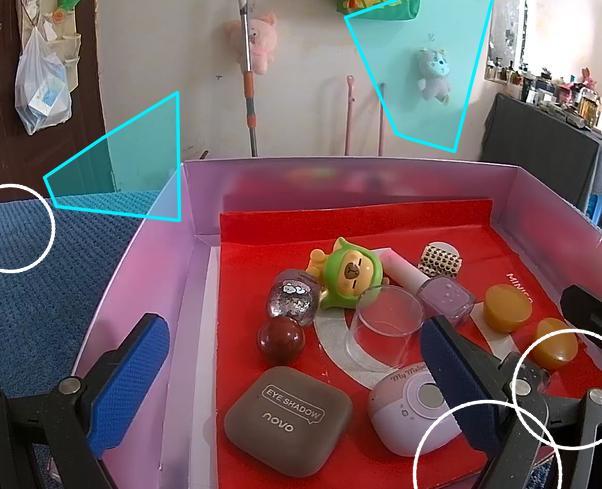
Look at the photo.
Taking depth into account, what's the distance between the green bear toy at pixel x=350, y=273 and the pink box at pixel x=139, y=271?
4.7 in
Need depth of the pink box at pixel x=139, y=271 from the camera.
5.8 in
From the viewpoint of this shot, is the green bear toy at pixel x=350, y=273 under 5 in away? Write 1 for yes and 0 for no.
0
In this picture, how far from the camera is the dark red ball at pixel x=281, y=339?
6.4 in
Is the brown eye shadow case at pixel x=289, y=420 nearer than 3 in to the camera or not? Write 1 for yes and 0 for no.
0
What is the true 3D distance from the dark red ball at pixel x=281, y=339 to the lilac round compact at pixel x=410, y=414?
3.0 in
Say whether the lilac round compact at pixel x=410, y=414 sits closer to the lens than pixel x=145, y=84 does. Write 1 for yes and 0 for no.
1
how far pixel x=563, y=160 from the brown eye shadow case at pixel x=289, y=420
52.8 in
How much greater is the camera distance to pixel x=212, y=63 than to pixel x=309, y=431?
38.0 in
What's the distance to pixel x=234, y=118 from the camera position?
48.6 in
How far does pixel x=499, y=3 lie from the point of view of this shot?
39.0 in
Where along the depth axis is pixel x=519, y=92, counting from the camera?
45.8 in
